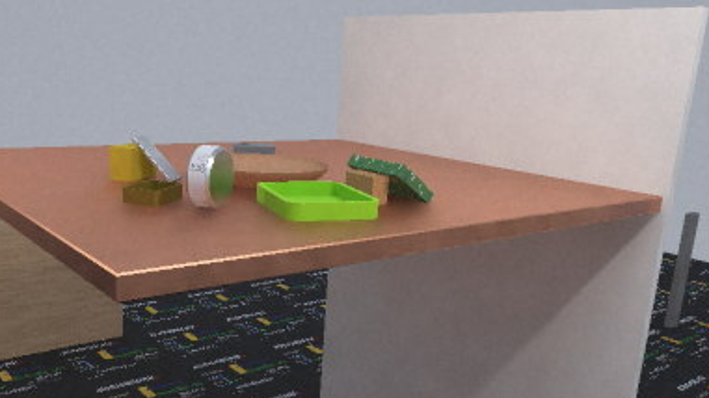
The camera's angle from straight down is 80°.
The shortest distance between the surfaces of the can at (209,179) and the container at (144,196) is 4.3 centimeters.
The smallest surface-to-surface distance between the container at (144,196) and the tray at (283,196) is 10.9 centimeters.
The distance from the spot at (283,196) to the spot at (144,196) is 21.7 centimeters.
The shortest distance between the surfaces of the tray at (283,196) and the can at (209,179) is 4.4 centimeters.
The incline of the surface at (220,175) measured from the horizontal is 90°.
